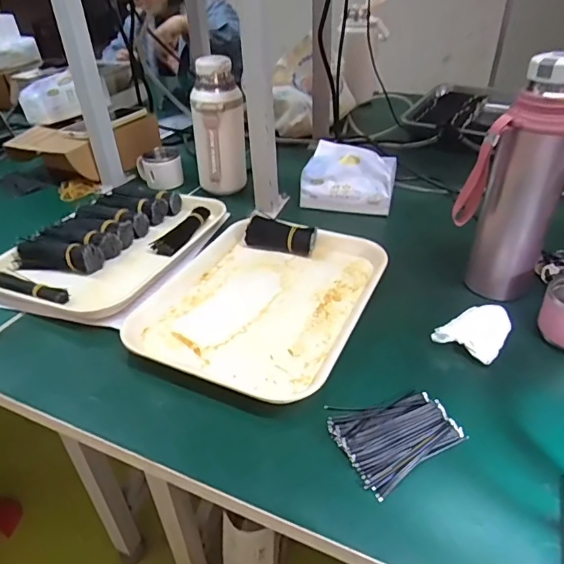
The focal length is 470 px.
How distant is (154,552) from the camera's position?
3.427 ft

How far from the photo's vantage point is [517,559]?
12.83 inches

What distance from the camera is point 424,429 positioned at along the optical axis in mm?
408

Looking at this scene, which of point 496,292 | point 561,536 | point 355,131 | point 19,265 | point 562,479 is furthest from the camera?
point 355,131

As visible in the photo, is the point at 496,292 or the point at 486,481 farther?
the point at 496,292

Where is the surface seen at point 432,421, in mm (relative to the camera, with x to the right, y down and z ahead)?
(132, 123, 413)

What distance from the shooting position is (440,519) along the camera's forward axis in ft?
1.160

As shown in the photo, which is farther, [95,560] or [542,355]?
[95,560]

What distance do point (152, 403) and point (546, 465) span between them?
1.146ft

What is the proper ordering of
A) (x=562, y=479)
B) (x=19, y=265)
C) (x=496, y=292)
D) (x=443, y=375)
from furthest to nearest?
(x=19, y=265) > (x=496, y=292) > (x=443, y=375) > (x=562, y=479)

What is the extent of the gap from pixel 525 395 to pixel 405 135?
2.106 feet

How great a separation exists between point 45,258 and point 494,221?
57.2cm

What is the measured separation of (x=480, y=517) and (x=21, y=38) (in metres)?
1.524

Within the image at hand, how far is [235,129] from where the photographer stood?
0.727m

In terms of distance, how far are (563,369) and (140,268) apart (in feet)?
1.642

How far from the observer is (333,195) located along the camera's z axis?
2.402ft

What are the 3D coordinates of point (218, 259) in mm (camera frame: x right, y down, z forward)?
(-87, -31, 639)

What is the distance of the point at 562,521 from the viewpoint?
34.3 cm

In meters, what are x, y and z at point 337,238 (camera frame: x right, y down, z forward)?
(0.077, -0.061, 0.651)

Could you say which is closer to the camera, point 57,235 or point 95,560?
point 57,235

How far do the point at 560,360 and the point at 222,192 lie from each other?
553mm

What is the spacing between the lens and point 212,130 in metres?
0.725

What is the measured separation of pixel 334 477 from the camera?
0.378 meters
